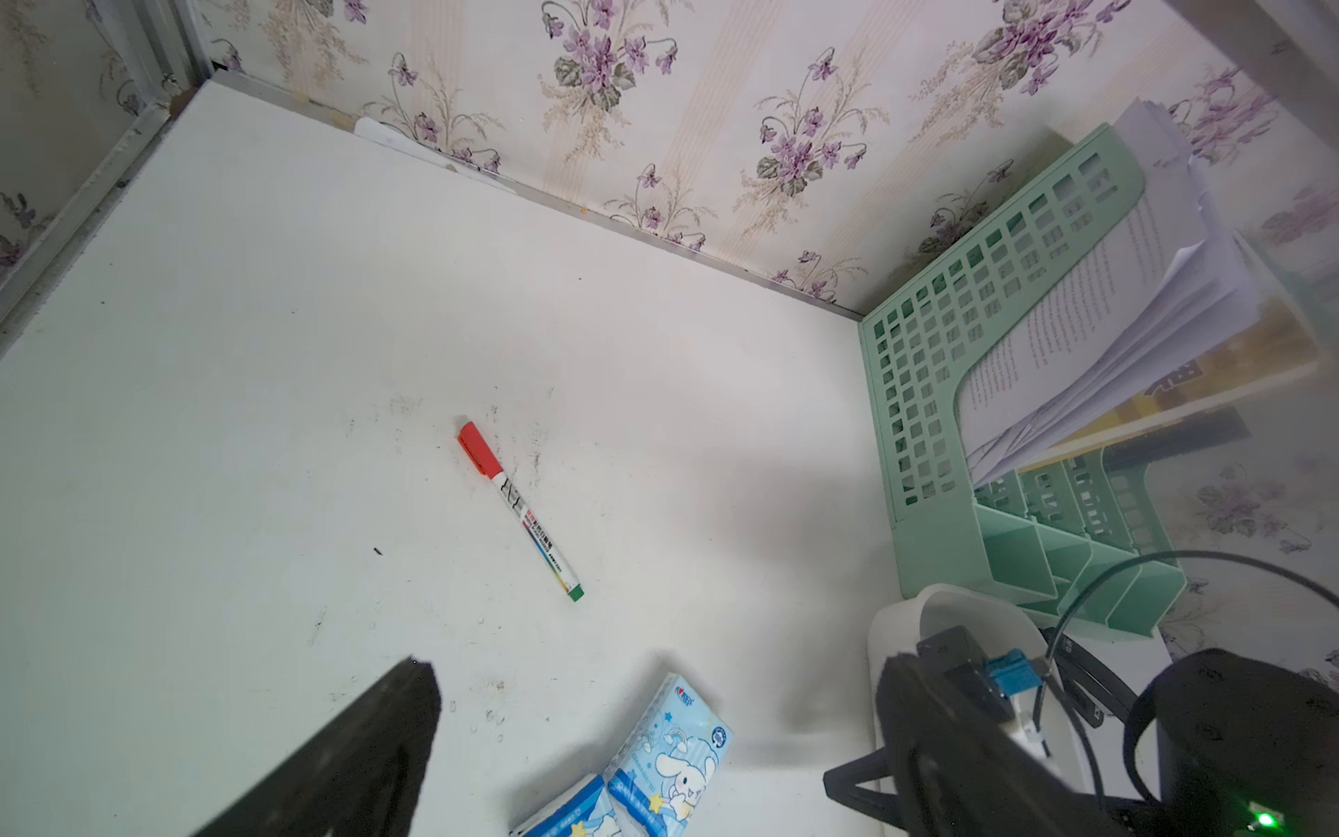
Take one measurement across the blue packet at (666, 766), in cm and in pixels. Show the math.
Physical size ≈ 5.6 cm
Edge pixels: (627, 740), (703, 790)
Size in the image = √((703 - 627)² + (790 - 740)²) = 91 px
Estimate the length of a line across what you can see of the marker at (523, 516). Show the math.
Physical size ≈ 14.0 cm
Edge pixels: (463, 428), (579, 598)
Size in the image = √((579 - 463)² + (598 - 428)²) = 206 px
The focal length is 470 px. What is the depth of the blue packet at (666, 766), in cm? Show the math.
Depth = focal length × physical size / size in the image = 470 × 5.6 / 91 = 28.9 cm
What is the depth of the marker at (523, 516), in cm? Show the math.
Depth = focal length × physical size / size in the image = 470 × 14.0 / 206 = 31.9 cm
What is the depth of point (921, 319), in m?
0.522
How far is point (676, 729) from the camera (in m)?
0.298
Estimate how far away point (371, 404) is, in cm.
33.1
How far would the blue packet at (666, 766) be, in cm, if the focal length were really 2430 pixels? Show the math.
Depth = focal length × physical size / size in the image = 2430 × 5.6 / 91 = 149.5 cm
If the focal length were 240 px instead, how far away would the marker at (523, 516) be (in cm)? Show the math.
Depth = focal length × physical size / size in the image = 240 × 14.0 / 206 = 16.3 cm
